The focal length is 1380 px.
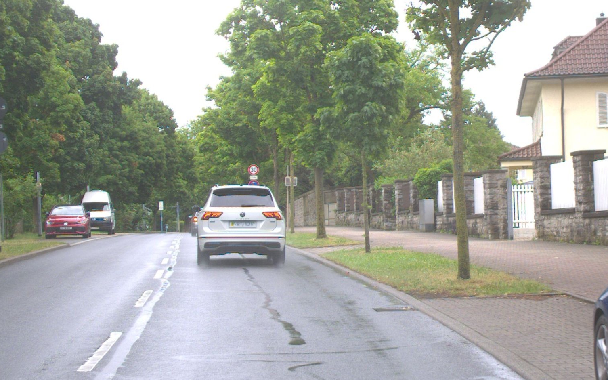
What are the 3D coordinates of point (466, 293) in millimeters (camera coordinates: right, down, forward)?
(2177, 1381, 18548)

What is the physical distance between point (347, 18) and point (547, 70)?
21.0 meters

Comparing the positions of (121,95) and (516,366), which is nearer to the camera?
(516,366)

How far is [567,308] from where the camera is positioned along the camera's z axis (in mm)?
16183

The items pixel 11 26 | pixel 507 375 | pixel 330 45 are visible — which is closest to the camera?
pixel 507 375

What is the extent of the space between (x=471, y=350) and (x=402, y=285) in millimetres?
8087

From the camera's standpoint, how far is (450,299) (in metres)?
18.4

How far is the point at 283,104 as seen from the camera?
52263 millimetres

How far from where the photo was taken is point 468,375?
1116cm

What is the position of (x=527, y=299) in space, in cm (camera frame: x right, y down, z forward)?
(283, 138, 1748)

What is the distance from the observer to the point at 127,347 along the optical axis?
13.1 m

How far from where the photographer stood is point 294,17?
39.5 metres

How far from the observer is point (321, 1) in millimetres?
40120

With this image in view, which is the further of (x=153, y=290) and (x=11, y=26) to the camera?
(x=11, y=26)

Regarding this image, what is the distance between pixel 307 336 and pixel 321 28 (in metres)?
24.9

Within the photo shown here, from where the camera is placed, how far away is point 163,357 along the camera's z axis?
12.3 metres

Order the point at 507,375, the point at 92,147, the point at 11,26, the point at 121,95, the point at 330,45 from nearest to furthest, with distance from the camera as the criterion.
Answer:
1. the point at 507,375
2. the point at 11,26
3. the point at 330,45
4. the point at 92,147
5. the point at 121,95

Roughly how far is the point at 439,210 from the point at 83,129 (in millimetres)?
27880

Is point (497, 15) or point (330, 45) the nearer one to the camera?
point (497, 15)

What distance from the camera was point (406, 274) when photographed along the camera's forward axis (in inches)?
885

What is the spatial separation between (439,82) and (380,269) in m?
52.6

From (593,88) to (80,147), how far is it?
25785mm

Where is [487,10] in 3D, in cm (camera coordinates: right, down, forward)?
(265, -257, 1995)
